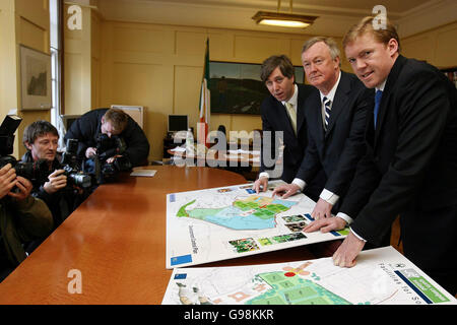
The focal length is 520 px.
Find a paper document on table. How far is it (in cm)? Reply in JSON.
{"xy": [236, 223], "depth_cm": 232.5}
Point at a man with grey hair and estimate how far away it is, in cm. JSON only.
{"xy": [330, 128], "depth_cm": 273.8}
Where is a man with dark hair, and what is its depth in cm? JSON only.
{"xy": [283, 122], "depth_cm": 335.5}
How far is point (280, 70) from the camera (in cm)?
310.9
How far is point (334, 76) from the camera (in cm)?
278.9
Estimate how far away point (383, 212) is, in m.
2.040
